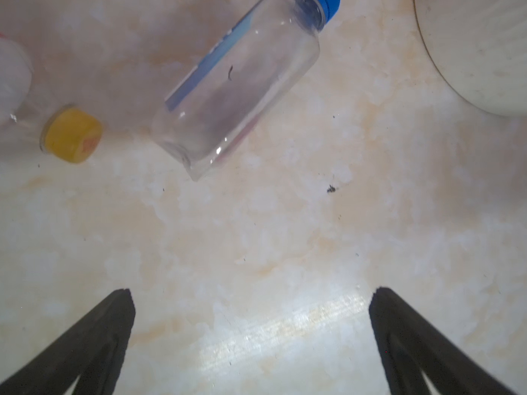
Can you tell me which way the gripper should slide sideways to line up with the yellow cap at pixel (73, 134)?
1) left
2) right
1
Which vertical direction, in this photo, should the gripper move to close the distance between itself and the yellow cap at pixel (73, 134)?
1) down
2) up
2
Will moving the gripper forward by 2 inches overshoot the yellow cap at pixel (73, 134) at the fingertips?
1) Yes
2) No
2
